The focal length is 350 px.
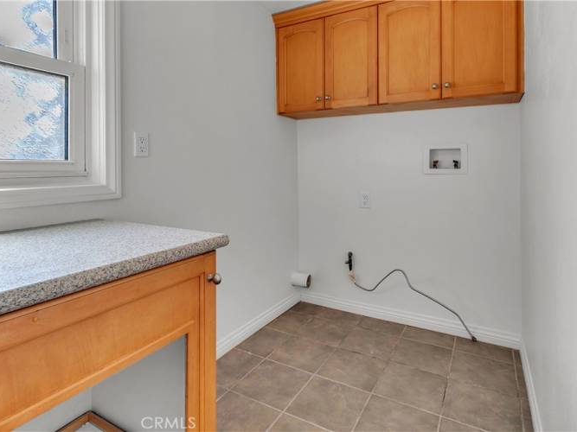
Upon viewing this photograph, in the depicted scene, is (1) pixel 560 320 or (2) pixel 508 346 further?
(2) pixel 508 346

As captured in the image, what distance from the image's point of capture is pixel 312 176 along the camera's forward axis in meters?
2.78

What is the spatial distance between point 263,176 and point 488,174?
1.46 m

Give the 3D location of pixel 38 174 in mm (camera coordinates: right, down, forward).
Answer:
(-910, -150, 1304)

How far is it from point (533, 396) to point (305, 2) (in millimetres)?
2561

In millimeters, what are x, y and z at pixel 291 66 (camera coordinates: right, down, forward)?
(21, -1070, 2501)

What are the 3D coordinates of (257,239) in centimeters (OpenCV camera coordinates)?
(-21, 16, 241)

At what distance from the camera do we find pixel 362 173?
2568 mm

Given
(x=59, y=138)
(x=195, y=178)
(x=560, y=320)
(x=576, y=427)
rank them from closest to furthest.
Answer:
1. (x=576, y=427)
2. (x=560, y=320)
3. (x=59, y=138)
4. (x=195, y=178)

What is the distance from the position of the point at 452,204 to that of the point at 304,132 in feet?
4.08

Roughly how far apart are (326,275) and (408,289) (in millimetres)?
645

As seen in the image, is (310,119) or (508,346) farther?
(310,119)

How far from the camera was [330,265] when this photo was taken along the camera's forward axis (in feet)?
9.07

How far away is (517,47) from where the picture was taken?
5.93ft

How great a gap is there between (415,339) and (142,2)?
94.2 inches

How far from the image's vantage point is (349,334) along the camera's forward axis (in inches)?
91.1

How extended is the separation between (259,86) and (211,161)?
0.73 metres

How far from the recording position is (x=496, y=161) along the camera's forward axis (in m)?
2.11

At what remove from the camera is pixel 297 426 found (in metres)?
1.50

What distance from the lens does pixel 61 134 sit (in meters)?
1.39

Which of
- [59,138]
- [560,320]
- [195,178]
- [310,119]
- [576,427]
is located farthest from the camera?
[310,119]

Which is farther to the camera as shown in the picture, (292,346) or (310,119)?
(310,119)

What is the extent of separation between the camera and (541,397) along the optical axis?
1319mm
